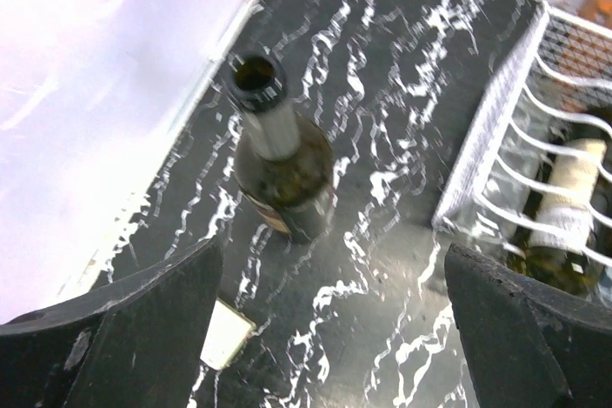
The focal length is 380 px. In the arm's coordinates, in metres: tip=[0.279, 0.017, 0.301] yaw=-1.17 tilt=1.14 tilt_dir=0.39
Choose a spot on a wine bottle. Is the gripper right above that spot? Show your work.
Wine bottle: pixel (283, 156)
Going straight down, the gripper lands at: (326, 283)
Error right in the picture ≈ -0.027 m
Error up in the picture ≈ 0.064 m
Picture right, in the arm's axes = (cos(yaw), sin(yaw)) = (cos(-1.17), sin(-1.17)) = (0.390, -0.921)
Picture up, in the arm's axes = (-sin(yaw), cos(yaw)) = (0.921, 0.390)
Move = error right × picture right + error up × picture up = -0.027 × (0.390, -0.921) + 0.064 × (0.921, 0.390) = (0.048, 0.050) m
New position = tip + move = (0.279, 0.017) + (0.048, 0.050) = (0.327, 0.067) m
Distance to move = √(0.048² + 0.050²) = 0.069 m
Lined up (within 0.02 m)? 0.069 ≥ 0.02, so no
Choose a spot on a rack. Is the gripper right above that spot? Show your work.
Rack: pixel (578, 66)
Going straight down, the gripper lands at: (326, 283)
Error right in the picture ≈ 0.259 m
Error up in the picture ≈ 0.216 m
Picture right, in the arm's axes = (cos(yaw), sin(yaw)) = (cos(-1.17), sin(-1.17)) = (0.390, -0.921)
Picture up, in the arm's axes = (-sin(yaw), cos(yaw)) = (0.921, 0.390)
Move = error right × picture right + error up × picture up = 0.259 × (0.390, -0.921) + 0.216 × (0.921, 0.390) = (0.300, -0.154) m
New position = tip + move = (0.279, 0.017) + (0.300, -0.154) = (0.579, -0.137) m
Distance to move = √(0.300² + (-0.154)²) = 0.337 m
Lined up (within 0.02 m)? 0.337 ≥ 0.02, so no
